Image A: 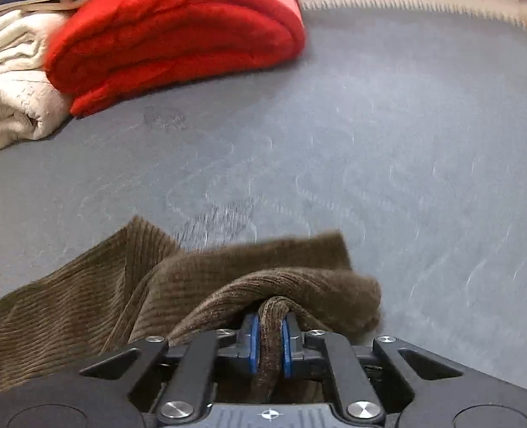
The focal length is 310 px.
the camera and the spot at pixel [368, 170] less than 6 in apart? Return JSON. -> {"estimate": false}
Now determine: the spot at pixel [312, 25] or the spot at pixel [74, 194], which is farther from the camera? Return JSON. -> {"estimate": "spot at pixel [312, 25]"}
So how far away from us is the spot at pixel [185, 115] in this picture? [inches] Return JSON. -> {"estimate_in": 20.7}
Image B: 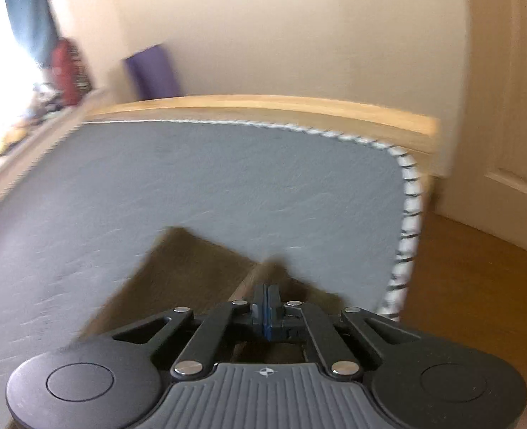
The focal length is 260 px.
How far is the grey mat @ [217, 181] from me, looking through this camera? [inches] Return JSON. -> {"estimate_in": 16.2}
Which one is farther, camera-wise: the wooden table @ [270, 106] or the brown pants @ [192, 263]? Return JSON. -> {"estimate": "wooden table"}
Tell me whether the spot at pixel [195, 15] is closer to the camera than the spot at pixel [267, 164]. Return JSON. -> {"estimate": false}
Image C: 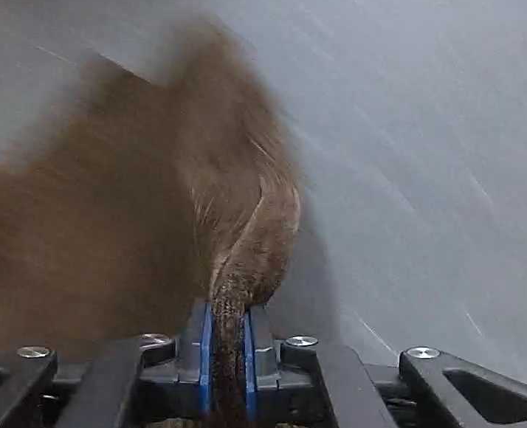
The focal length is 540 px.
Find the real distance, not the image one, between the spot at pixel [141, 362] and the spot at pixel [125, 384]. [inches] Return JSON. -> {"estimate_in": 0.5}
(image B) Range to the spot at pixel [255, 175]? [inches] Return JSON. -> {"estimate_in": 15.7}
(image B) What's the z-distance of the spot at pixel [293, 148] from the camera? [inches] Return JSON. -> {"estimate_in": 16.8}
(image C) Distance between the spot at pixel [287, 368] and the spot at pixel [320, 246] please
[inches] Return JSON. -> {"estimate_in": 7.8}
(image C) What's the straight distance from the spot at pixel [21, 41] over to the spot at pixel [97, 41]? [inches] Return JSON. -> {"estimate_in": 3.9}
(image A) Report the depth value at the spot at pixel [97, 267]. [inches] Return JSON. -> {"estimate_in": 10.4}
